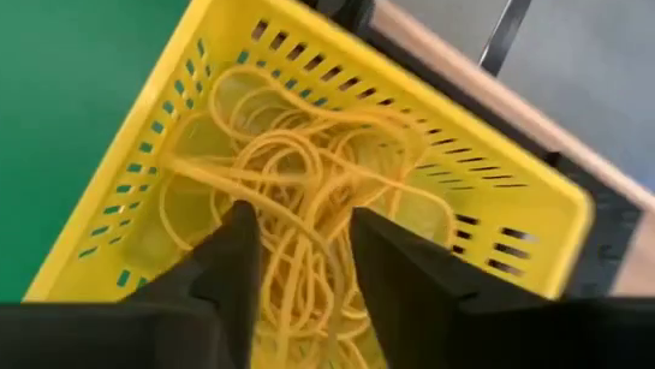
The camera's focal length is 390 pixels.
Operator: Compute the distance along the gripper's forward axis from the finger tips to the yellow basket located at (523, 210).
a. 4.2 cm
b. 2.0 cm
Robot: a
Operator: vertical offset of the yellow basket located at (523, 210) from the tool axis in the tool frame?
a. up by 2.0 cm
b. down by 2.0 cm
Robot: b
